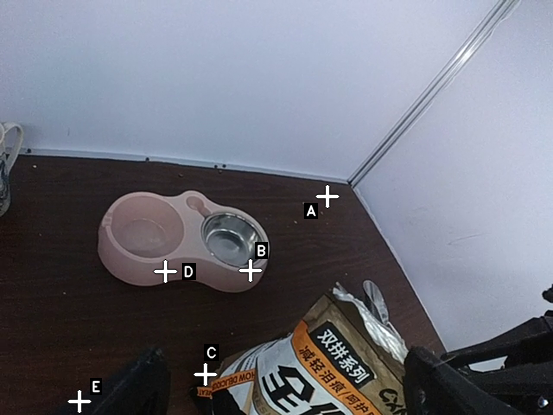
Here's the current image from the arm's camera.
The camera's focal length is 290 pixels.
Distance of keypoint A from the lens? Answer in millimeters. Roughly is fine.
850 mm.
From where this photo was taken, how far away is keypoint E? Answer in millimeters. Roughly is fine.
51 mm.
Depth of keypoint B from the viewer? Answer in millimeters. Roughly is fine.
475 mm.
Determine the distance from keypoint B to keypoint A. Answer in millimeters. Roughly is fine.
444 mm.
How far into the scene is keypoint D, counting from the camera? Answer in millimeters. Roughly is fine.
414 mm.
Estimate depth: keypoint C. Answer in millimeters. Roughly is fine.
367 mm.
